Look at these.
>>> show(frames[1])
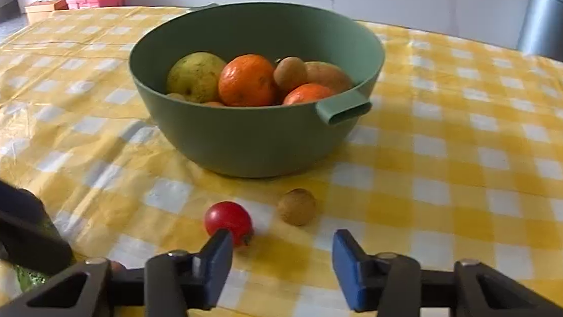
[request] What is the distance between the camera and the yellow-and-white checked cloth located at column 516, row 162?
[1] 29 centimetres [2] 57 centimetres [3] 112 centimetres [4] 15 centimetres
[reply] [1] 29 centimetres
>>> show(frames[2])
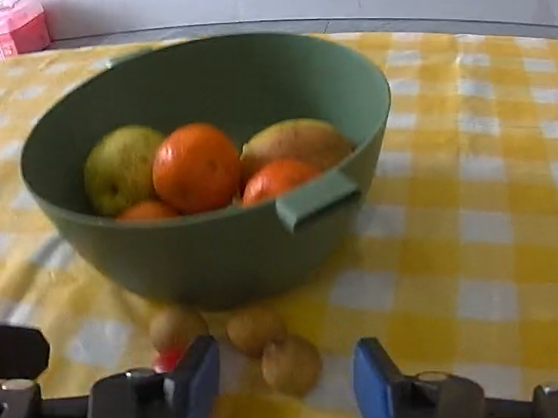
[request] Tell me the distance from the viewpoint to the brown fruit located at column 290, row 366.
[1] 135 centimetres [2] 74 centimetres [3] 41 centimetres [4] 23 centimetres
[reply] [4] 23 centimetres
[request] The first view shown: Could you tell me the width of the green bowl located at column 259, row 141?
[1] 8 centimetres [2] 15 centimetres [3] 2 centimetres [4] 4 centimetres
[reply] [2] 15 centimetres
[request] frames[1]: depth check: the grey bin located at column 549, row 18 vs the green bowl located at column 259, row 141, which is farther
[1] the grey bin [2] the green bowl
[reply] [1] the grey bin
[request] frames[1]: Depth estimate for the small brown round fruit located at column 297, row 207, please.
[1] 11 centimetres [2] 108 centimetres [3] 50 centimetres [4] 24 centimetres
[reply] [4] 24 centimetres
